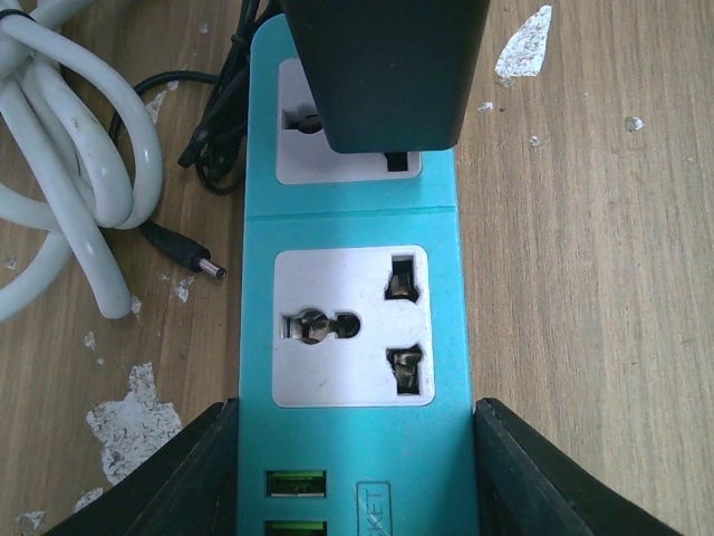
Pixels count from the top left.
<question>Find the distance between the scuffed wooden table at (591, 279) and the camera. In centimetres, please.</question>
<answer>11.8</answer>
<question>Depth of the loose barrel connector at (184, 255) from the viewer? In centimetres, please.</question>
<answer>13.0</answer>
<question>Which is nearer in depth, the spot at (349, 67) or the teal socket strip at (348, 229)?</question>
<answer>spot at (349, 67)</answer>
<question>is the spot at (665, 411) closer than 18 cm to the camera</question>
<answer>yes</answer>
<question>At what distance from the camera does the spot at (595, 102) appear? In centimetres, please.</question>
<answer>12.8</answer>
